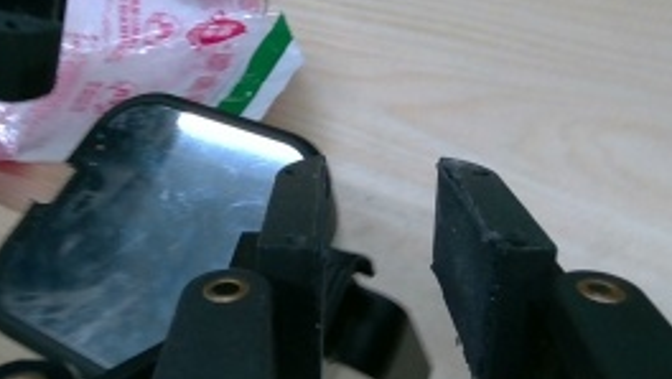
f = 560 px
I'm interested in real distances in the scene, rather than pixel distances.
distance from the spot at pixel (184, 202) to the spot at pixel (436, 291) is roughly 4.3 inches
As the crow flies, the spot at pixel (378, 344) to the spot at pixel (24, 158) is 7.6 inches.
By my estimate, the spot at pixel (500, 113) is 9.5 inches from the camera.
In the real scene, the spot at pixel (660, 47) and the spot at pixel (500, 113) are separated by 3.2 inches, point to point.
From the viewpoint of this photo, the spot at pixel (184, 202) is 5.4 inches away.
